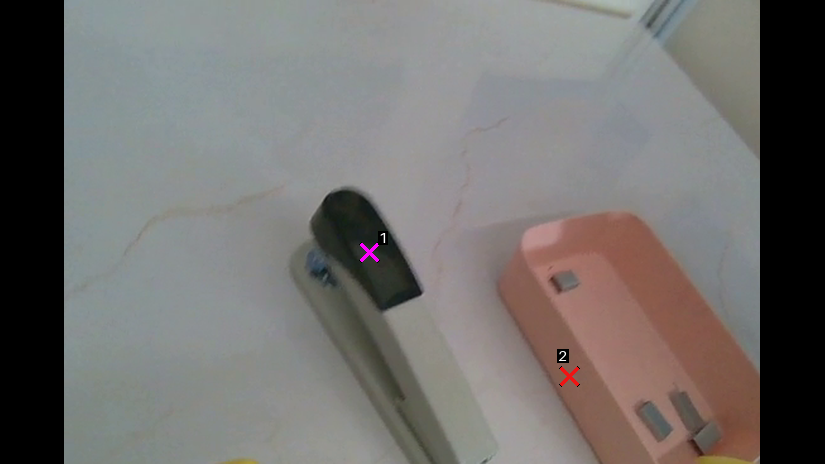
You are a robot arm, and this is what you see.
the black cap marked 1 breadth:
27 millimetres
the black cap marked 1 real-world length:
60 millimetres
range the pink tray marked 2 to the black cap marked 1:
136 millimetres
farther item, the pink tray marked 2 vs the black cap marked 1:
the pink tray
